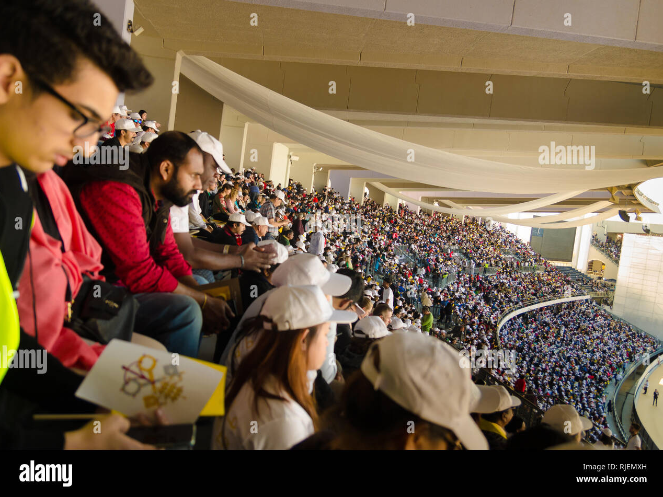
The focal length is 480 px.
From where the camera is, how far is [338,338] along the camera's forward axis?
3369 millimetres

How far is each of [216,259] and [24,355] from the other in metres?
1.59

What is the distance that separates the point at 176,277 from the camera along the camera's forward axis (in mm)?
2270

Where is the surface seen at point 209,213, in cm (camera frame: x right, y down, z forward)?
(-159, -46, 621)

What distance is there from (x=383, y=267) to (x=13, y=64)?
16.5 metres

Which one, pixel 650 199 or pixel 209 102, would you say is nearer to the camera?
pixel 209 102

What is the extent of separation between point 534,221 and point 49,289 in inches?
597

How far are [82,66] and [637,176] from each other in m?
7.66

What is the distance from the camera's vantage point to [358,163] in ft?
18.7

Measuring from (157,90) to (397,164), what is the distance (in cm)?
402

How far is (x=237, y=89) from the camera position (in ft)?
18.5

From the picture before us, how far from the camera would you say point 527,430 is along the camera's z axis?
5.30 feet

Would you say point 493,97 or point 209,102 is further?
point 209,102

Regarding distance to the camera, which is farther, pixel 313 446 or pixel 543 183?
pixel 543 183

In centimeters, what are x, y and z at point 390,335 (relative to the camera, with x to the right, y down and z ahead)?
(14, 21, 114)

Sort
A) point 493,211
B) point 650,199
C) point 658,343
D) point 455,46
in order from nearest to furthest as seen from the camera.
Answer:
point 455,46, point 493,211, point 650,199, point 658,343

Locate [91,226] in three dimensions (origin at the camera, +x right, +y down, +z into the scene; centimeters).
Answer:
(-87, -8, 173)

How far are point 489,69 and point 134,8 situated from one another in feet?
16.1

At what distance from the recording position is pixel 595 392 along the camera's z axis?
2260 centimetres

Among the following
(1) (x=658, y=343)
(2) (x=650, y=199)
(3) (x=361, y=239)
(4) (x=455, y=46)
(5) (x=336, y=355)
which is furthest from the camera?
(1) (x=658, y=343)

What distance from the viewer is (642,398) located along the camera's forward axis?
24.9 meters

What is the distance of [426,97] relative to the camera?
31.2ft

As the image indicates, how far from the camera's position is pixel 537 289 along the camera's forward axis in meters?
34.3
